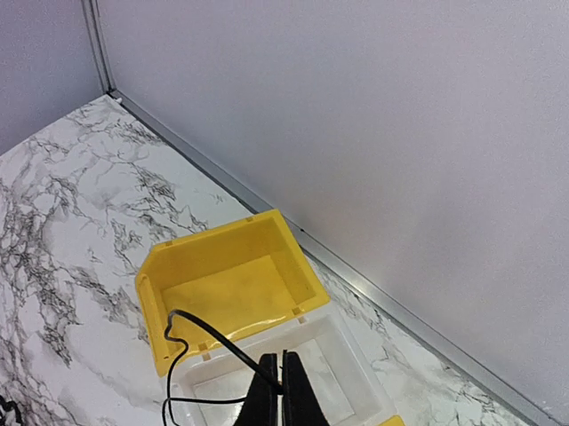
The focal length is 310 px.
(1) From where this photo was taken, how far away is point (216,145)? A rough figure will do. Say it as you would aloud.
Solution: four hundred seventy-three millimetres
(2) Of point (466,40) and point (100,38), is the latter farther from the camera? True or false?
Solution: true
(3) Looking at this photo, would you say point (496,405) is nearer to the camera than point (62,16)? True or false?
Solution: true
(4) Point (321,246) is it farther from camera than point (469,15)? True or false?
Solution: true
